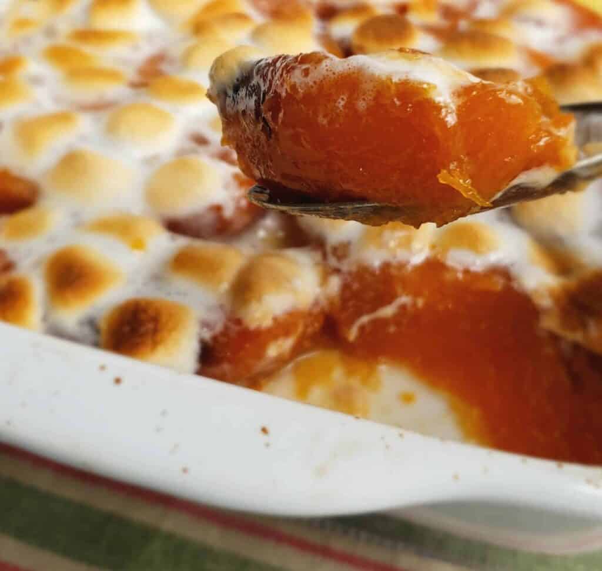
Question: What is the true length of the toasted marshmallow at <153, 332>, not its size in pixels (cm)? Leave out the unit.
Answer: 1.5

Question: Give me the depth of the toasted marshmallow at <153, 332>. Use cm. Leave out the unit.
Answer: 16.8

